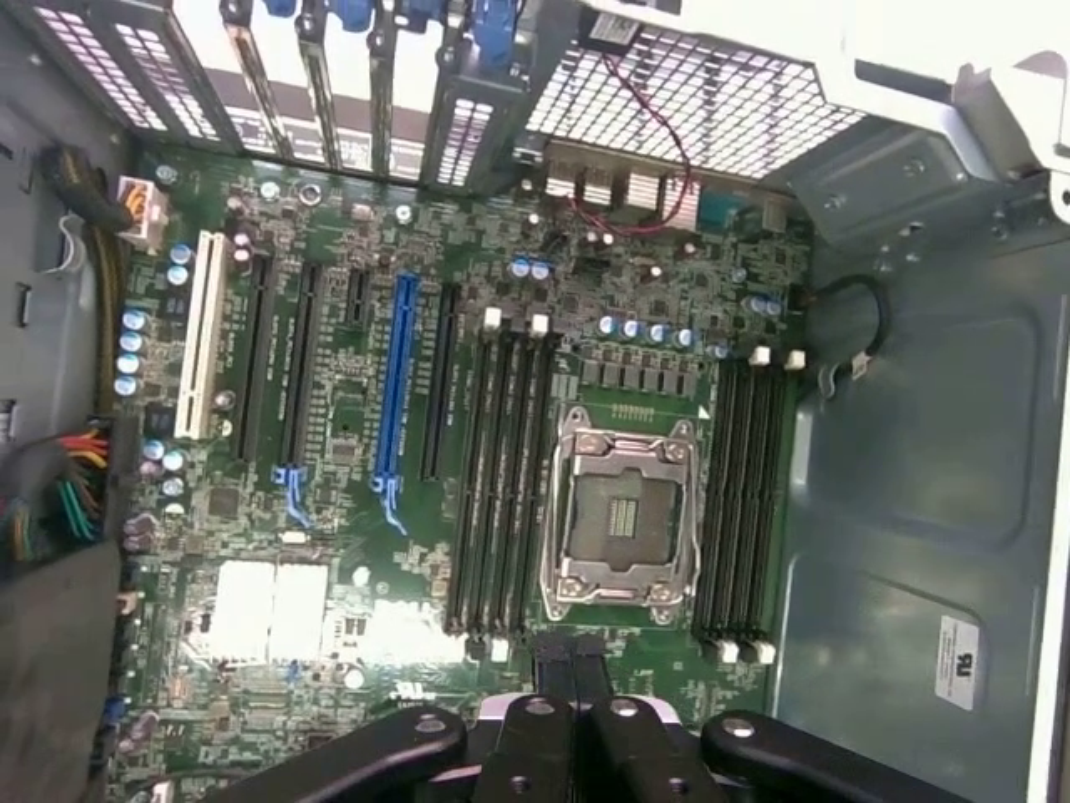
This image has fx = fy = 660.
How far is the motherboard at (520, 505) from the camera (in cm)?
31.0
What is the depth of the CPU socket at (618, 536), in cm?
32.0
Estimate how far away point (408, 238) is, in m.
0.302
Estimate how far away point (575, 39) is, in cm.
19.0
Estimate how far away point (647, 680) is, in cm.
32.8
